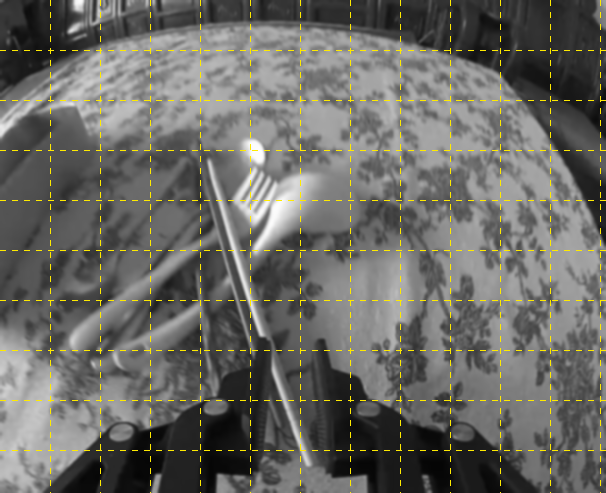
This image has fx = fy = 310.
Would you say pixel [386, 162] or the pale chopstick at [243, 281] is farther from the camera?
Pixel [386, 162]
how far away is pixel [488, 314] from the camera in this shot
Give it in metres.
Approx. 0.157 metres
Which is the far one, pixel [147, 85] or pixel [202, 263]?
Pixel [147, 85]
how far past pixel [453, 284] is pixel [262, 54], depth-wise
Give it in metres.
Approx. 0.219 metres
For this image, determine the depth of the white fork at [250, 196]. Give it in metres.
Approx. 0.183 metres
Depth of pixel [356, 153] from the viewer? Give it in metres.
Approx. 0.237 metres
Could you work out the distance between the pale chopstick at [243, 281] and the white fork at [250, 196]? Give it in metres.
Approx. 0.057 metres
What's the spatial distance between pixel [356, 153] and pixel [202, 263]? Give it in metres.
Approx. 0.148 metres
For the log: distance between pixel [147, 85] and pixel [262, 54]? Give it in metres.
Approx. 0.170 metres
